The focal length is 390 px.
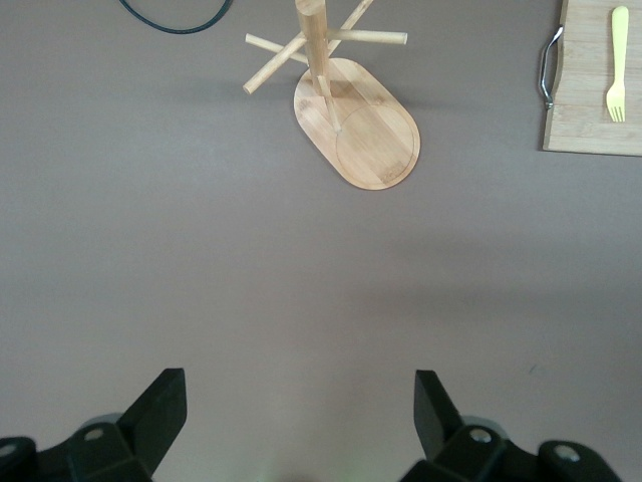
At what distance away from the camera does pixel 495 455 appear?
97 millimetres

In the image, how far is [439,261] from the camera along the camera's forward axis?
2.059 feet

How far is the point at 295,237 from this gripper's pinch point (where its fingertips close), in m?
0.47

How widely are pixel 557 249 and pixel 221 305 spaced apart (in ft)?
1.82

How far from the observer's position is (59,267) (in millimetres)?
644

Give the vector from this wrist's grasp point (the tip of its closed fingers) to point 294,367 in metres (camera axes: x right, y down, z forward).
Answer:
(-0.040, 0.144, 0.495)

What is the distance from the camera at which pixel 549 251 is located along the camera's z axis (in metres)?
0.62

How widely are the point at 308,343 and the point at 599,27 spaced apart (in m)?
0.65

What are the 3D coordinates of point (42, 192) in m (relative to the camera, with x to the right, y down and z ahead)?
(-0.458, -0.086, 0.627)

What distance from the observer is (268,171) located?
0.61 m

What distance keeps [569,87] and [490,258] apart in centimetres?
27.6

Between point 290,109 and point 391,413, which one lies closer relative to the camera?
point 290,109

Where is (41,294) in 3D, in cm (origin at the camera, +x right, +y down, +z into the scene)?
(-47.8, 8.4, 65.2)

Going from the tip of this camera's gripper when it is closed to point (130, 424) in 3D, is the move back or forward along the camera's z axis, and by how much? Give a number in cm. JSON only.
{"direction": "back", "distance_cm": 5.0}

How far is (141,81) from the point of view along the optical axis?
599 millimetres

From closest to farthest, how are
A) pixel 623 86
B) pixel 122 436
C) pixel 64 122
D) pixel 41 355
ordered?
1. pixel 122 436
2. pixel 623 86
3. pixel 64 122
4. pixel 41 355

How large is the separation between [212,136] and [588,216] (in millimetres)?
608

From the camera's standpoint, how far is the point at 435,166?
0.61 metres

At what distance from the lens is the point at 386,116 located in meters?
0.59

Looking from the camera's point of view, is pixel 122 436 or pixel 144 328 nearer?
pixel 122 436

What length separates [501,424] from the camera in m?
0.67

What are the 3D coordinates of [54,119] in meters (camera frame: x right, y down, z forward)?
(-0.427, -0.198, 0.610)

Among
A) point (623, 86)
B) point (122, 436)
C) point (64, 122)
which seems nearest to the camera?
point (122, 436)

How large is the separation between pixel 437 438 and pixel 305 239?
1.696 feet

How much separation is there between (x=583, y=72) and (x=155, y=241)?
70.4 centimetres

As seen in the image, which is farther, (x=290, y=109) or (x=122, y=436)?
(x=290, y=109)

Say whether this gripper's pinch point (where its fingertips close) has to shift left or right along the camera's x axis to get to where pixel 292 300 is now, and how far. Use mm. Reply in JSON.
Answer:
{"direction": "left", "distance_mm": 42}
